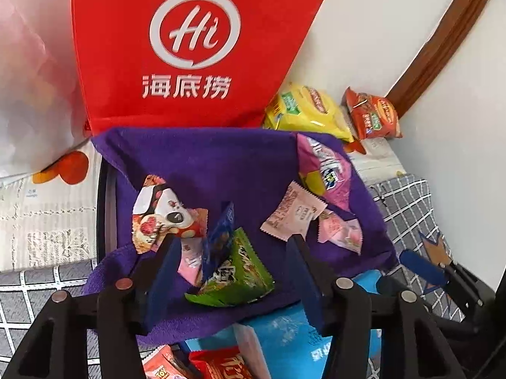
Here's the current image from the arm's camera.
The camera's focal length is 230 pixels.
<question>Jaw opening for the pink cartoon packet located at 299,207?</question>
<answer>4.3 cm</answer>
<question>Next: the pink cartoon packet located at 299,207 or the red paper bag located at 192,15, which is closer to the camera?</question>
<answer>The red paper bag</answer>
